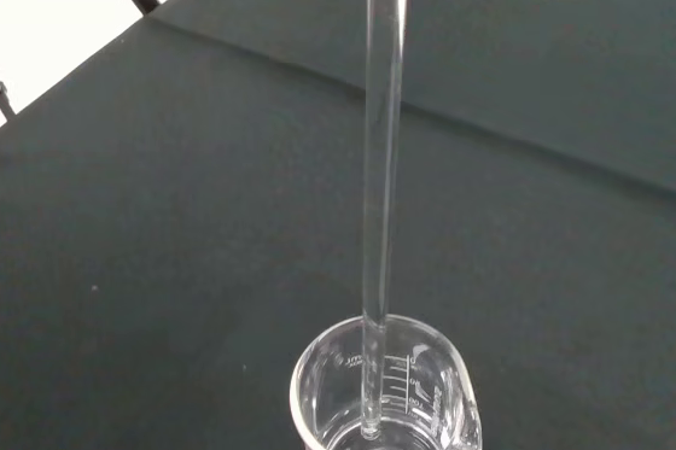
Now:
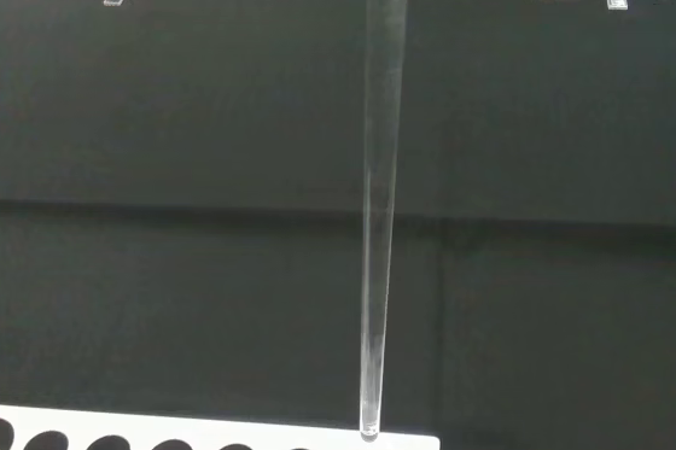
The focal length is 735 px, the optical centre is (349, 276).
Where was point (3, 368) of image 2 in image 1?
[587, 371]
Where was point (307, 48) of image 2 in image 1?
out of view
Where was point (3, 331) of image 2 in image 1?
[583, 322]
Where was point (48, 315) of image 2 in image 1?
[639, 321]
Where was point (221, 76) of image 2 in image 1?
out of view
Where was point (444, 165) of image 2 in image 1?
out of view
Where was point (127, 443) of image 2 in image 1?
out of view
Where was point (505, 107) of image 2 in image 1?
out of view
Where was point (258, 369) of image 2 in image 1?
out of view
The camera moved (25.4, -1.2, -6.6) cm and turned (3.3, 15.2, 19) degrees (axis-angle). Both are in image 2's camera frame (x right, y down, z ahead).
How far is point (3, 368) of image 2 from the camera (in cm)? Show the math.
In image 1: (587, 371)
Lens distortion: small
Without the rotation = (587, 371) rotated by (-3.3, -15.2, -19) degrees = (412, 360)
Shift in x = 412 − 3 = 409 px
Pixels from centre = 412 − 349 = 63 px
Depth = (focal length × move right − pixels from centre × move ahead) ÷ shift = (735 × 25.4 − 63 × (-6.6)) ÷ 409 = (18669 − (-415.8)) ÷ 409 = 19084.8 ÷ 409 = 46.7 cm
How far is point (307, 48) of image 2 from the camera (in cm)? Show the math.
In image 1: out of view, so can't triangulate
Estimated depth ≈ 69.9 cm
